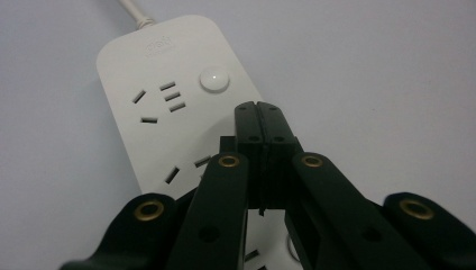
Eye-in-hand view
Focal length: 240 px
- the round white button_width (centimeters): 1.5
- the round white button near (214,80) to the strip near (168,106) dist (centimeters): 2.6
